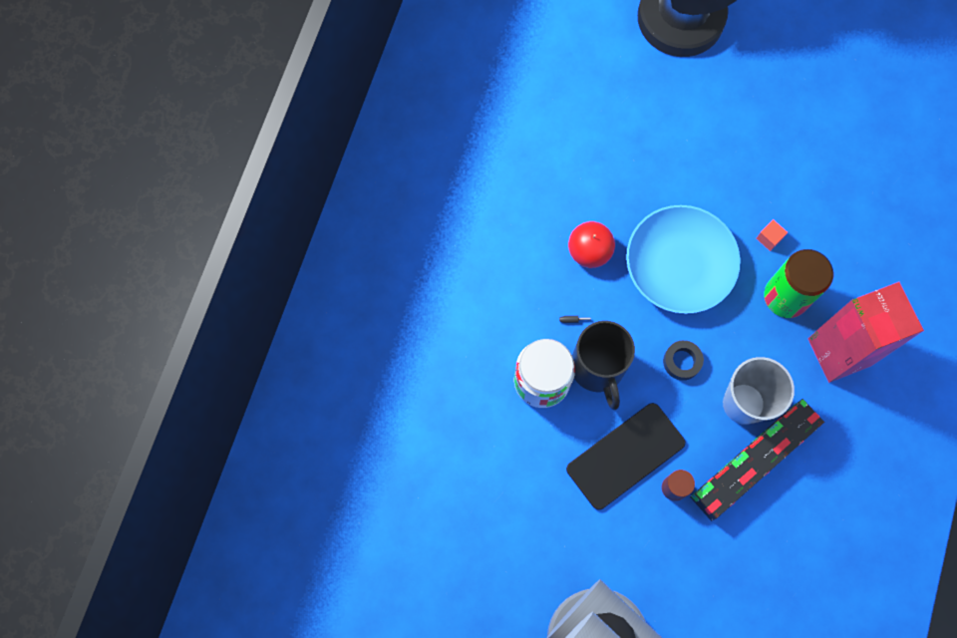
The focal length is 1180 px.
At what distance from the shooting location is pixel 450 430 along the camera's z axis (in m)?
1.643

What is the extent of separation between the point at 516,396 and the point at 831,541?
0.473 metres

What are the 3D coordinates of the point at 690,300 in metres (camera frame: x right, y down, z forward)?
(0.302, -0.026, 1.686)

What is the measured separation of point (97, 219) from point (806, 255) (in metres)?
1.539

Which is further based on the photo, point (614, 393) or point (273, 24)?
point (273, 24)

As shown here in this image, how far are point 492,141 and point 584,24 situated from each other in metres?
0.240

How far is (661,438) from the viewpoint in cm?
163.6

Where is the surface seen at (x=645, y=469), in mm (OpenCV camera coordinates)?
(230, 206, 1624)

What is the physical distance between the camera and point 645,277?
66.72 inches

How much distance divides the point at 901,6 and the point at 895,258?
413mm

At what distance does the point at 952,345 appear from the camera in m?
1.685

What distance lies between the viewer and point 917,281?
1709 millimetres

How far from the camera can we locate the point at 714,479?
1.592 metres

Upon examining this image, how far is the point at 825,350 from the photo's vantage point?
5.363 feet

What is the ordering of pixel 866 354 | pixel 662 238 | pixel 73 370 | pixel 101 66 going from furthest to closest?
pixel 101 66 → pixel 73 370 → pixel 662 238 → pixel 866 354

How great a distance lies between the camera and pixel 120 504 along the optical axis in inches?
49.77

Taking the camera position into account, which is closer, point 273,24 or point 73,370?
point 73,370
